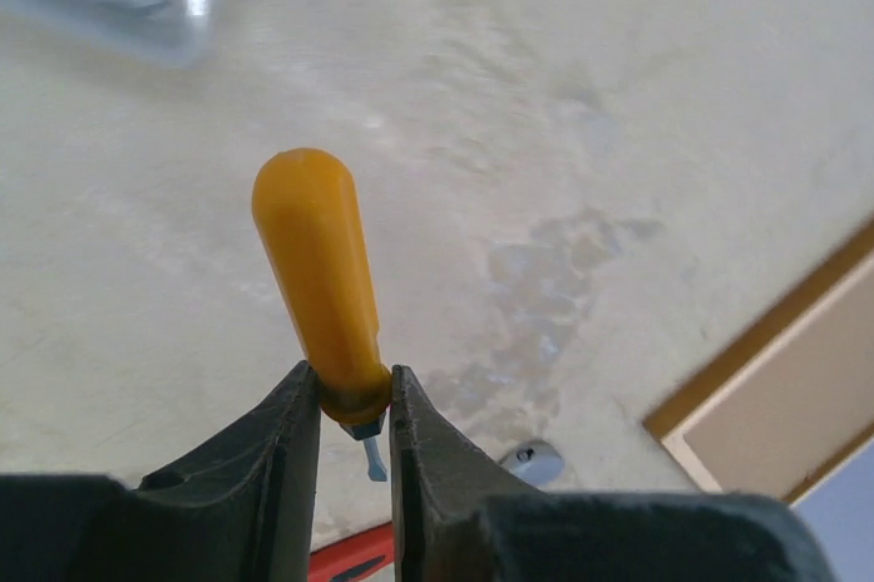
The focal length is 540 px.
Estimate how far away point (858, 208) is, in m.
0.381
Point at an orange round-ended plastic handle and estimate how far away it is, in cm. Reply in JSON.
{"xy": [305, 206], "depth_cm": 8.5}
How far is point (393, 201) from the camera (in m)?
0.240
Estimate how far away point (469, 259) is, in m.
0.272
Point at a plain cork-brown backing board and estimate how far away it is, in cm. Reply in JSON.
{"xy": [796, 394], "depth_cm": 48.0}
